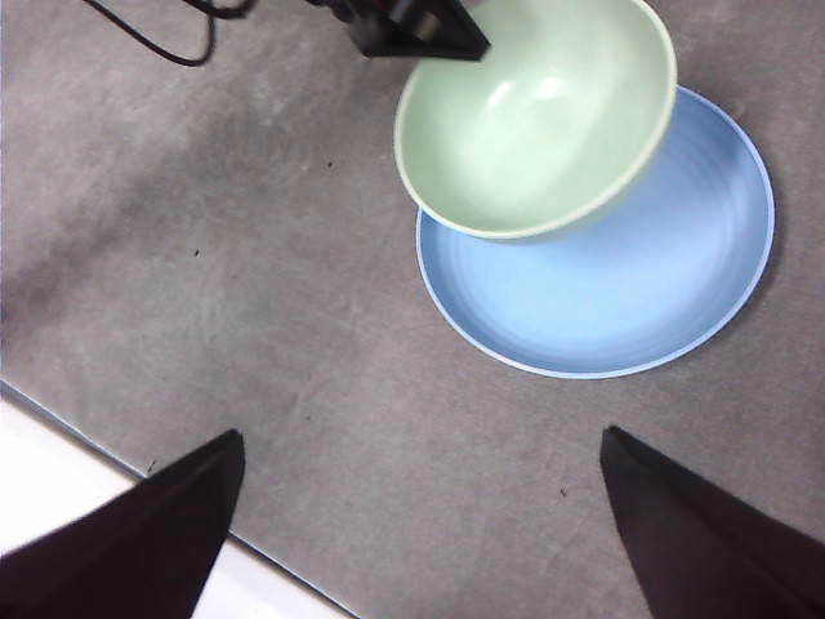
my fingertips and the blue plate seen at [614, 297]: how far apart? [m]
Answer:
That's about 0.244 m.
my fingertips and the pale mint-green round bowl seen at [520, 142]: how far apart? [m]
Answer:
That's about 0.256 m.
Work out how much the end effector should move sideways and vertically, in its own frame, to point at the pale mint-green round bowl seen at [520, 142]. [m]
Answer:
It's 0.056 m to the right and 0.039 m up in the gripper's frame.
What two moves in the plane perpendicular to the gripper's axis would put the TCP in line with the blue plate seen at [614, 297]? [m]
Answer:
Aligning the claw with the blue plate seen at [614, 297] in the end effector's frame takes 0.110 m to the right and 0.044 m down.
